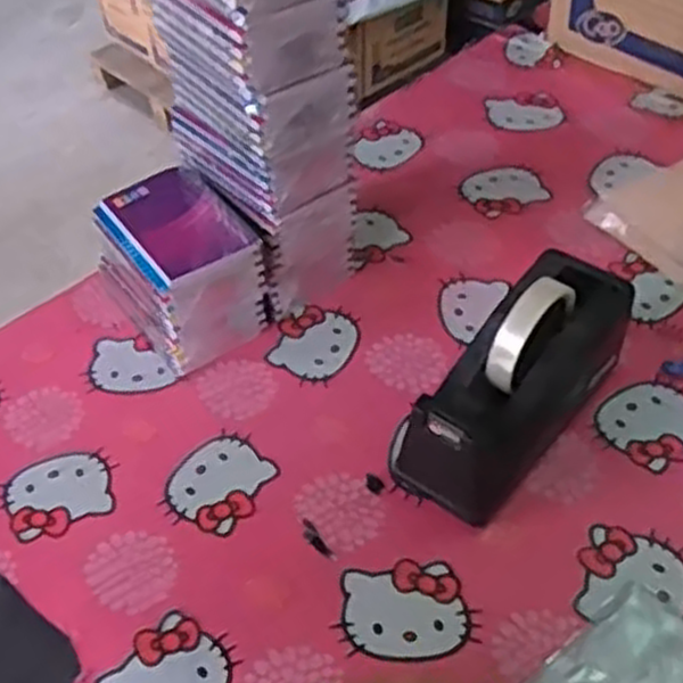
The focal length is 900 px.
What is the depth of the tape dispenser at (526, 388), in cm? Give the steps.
Edges: (606, 270), (421, 497)
Actual span ≈ 21.3 cm
Span in the image = √((606 - 421)² + (497 - 270)²) = 293 px
Depth = focal length · actual span / span in the image = 900 · 21.3 / 293 = 65.4 cm
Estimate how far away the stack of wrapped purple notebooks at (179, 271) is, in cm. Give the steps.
Edges: (139, 181), (233, 349)
Actual span ≈ 16.4 cm
Span in the image = √((233 - 139)² + (349 - 181)²) = 193 px
Depth = focal length · actual span / span in the image = 900 · 16.4 / 193 = 76.5 cm
